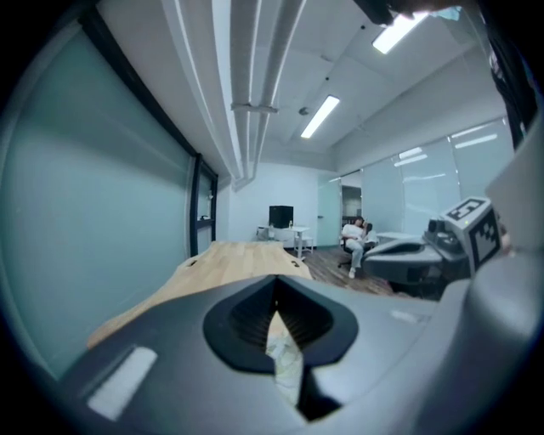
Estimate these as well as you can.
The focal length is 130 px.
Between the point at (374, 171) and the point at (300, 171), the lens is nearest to the point at (374, 171).
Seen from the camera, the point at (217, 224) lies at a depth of 2.40 metres.
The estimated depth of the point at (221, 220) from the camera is 2.42 metres.
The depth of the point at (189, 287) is 0.45 metres.
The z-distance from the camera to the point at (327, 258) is 3.03 metres.
